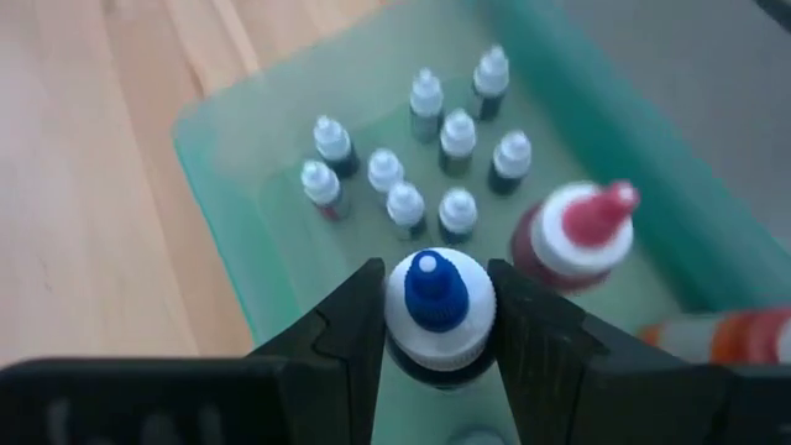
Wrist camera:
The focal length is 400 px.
Drawing a vertical line through the bottle near (572, 236), how many of the blue cap near (435, 288) and the bottle near (572, 236) lie strictly to its left in the picture: one or none?
=> one
To push the bottle near (572, 236) away from the blue cap near (435, 288), which side of the bottle near (572, 236) does my hand go on, left or right, from the camera's view?
=> left
